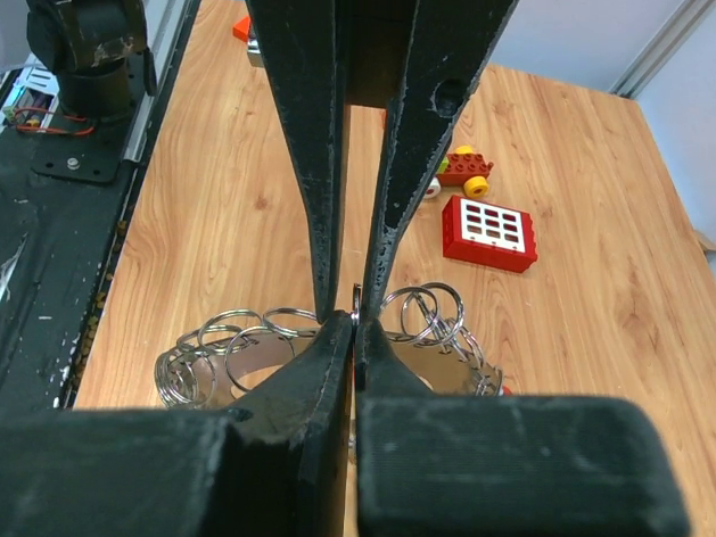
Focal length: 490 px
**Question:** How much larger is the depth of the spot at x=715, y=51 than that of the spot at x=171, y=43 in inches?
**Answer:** The depth of the spot at x=715, y=51 minus the depth of the spot at x=171, y=43 comes out to 3.6 inches.

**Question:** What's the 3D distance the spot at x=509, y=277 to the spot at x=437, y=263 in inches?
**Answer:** In the real scene, the spot at x=509, y=277 and the spot at x=437, y=263 are separated by 3.4 inches, point to point.

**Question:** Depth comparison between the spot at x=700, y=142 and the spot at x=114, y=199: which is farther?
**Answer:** Ranking the spot at x=700, y=142 and the spot at x=114, y=199 by depth, the farther comes out as the spot at x=700, y=142.

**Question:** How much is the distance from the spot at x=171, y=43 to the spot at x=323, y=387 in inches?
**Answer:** Measured point to point, the spot at x=171, y=43 and the spot at x=323, y=387 are 24.8 inches apart.

